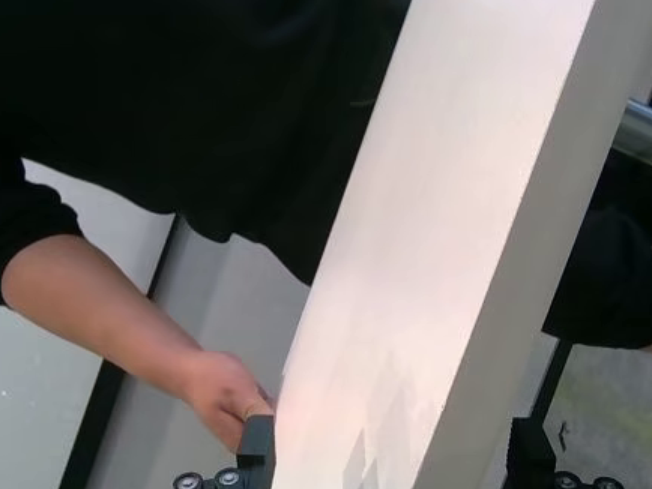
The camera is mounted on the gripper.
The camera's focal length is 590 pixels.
ok so pixel (21, 420) and pixel (296, 129), which one is further away from the camera in this shot
A: pixel (296, 129)
B: pixel (21, 420)
B
How much larger is the depth of pixel (80, 356) than that of pixel (293, 42)?
A: 6724 mm
B: 1589 mm
C: 3269 mm
D: 773 mm
D
Say which is more distant from the camera: pixel (71, 417) or pixel (295, 15).
A: pixel (295, 15)
B: pixel (71, 417)
B
How far away does pixel (295, 186) sit from the point where this was shot?
A: 590 mm
B: 316 mm
C: 2056 mm
D: 1102 mm
A
I'm wondering how far pixel (296, 129) is from pixel (80, 356).
A: 972 mm
B: 537 mm
A
